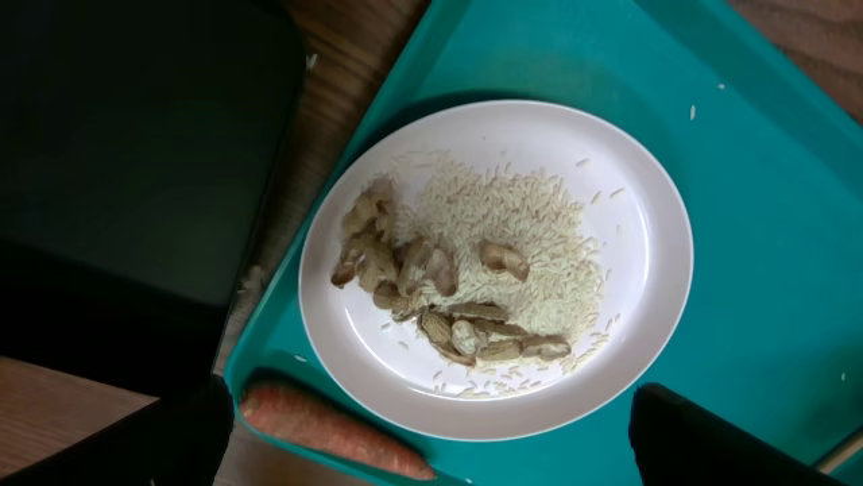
Please say distance from gripper finger tip until the plate near <634, 203>. No need to be exact. Don't use digits. -> sixteen centimetres
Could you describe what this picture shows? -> Seen from above, a white plate of rice grains and peanut shells sits on a teal tray with a carrot near its edge, next to a large black object on a wooden surface.
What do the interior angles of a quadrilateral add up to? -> The interior angles of a quadrilateral add up to 360 degrees.
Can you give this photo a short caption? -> Rice and peanut shells on a plate
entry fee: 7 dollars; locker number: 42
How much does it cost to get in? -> The entry fee is 7 dollars.
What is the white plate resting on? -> The white plate is resting on a teal tray.
